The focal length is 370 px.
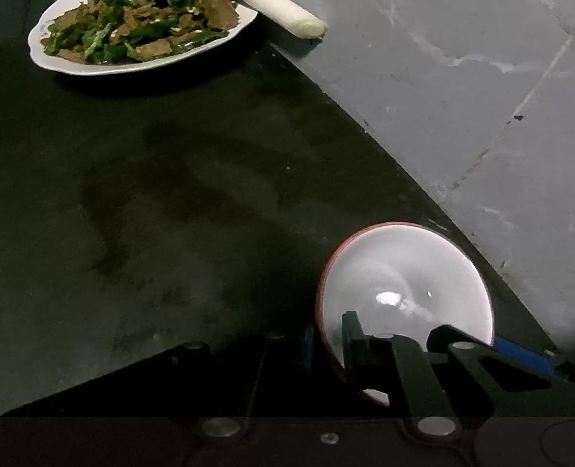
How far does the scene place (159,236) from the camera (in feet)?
0.626

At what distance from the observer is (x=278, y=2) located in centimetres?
23.6

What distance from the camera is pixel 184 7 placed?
223 mm

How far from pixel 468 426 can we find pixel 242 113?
9.08 inches

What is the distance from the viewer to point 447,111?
0.643 feet

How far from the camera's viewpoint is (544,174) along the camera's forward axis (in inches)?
6.37

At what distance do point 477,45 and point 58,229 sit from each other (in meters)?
0.249

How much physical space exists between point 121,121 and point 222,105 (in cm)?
7.1

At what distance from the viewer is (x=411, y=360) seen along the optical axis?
8.4 cm

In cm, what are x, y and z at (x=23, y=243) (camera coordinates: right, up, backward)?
(-15.4, -0.6, -17.4)

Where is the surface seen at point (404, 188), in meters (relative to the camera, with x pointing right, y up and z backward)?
(0.076, 0.030, -0.233)

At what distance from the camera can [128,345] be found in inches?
6.35

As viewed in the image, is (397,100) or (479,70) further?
(397,100)

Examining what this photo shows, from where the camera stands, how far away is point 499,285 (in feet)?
0.680

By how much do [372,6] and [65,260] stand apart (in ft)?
0.765

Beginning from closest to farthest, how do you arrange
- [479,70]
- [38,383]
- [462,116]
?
1. [38,383]
2. [479,70]
3. [462,116]

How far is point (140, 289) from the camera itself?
17.6 centimetres

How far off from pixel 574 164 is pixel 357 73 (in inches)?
6.09

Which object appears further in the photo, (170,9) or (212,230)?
(170,9)

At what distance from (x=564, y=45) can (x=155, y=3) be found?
10.18 inches

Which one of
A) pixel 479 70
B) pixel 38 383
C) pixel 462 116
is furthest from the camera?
pixel 462 116

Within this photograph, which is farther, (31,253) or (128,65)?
(128,65)

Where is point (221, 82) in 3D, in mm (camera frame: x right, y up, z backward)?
(-51, 111, -254)
